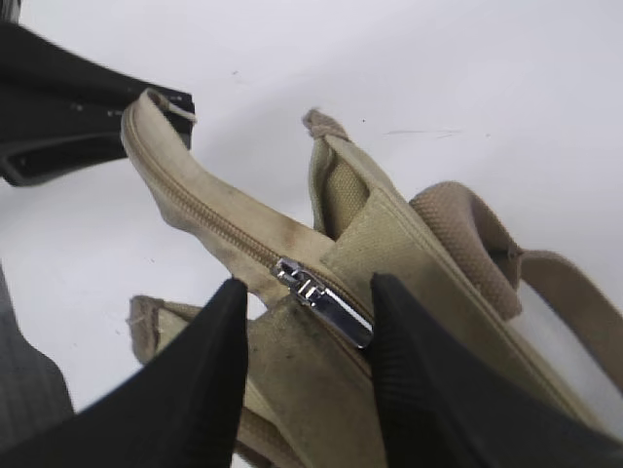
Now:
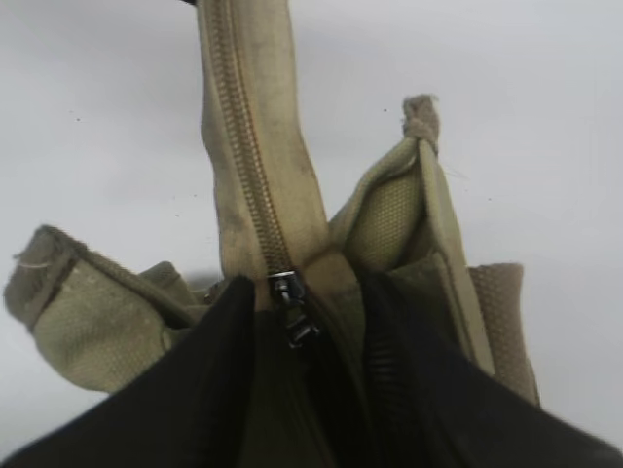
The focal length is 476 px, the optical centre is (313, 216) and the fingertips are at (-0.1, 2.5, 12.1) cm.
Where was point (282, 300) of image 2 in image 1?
[287, 280]
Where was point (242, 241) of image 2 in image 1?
[242, 262]
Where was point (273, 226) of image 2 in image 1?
[253, 244]
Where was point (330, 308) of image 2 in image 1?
[323, 271]
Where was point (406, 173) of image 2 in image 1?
[335, 161]
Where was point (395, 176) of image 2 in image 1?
[331, 168]
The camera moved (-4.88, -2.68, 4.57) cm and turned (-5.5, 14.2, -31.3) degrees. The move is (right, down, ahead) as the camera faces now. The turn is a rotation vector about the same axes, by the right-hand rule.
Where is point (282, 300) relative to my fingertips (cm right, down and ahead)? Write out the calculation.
Same point in image 1: (287, 280)
Lens distortion: small
Corrected for the turn = (287, 280) rotated by (5.5, -14.2, 31.3) degrees = (152, 182)
Shift in x = 152 - 282 = -130 px
Pixels from centre = 152 - 313 = -161 px
Depth = (focal length · move right - pixels from centre · move ahead) / shift = (476 · (-4.88) - (-161) · 4.57) / (-130) = (-2322.88 - (-735.77)) / (-130) = -1587.11 / (-130) = 12.2 cm
Right of the camera = (x - centre x) · depth / focal length = (282 - 313) · 12.2 / 476 = -0.8 cm
Down from the camera = (y - centre y) · depth / focal length = (300 - 216) · 12.2 / 476 = 2.2 cm
From the fingertips = (right, down, depth) - fingertips = (-0.8, 2.2, 12.2) - (-0.1, 2.5, 12.1) = (-0.7, -0.3, 0.1) cm
Between the fingers? yes
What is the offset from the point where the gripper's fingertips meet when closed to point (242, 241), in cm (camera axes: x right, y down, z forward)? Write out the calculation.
Same point in image 1: (242, 262)
Lens distortion: small
Corrected for the turn = (242, 262) rotated by (5.5, -14.2, 31.3) degrees = (118, 140)
Shift in x = 118 - 242 = -124 px
Pixels from centre = 118 - 313 = -195 px
Depth = (focal length · move right - pixels from centre · move ahead) / shift = (476 · (-4.88) - (-195) · 4.57) / (-124) = (-2322.88 - (-891.15)) / (-124) = -1431.73 / (-124) = 11.5 cm
Right of the camera = (x - centre x) · depth / focal length = (242 - 313) · 11.5 / 476 = -1.7 cm
Down from the camera = (y - centre y) · depth / focal length = (241 - 216) · 11.5 / 476 = 0.6 cm
From the fingertips = (right, down, depth) - fingertips = (-1.7, 0.6, 11.5) - (-0.1, 2.5, 12.1) = (-1.6, -1.9, -0.6) cm
Between the fingers? no
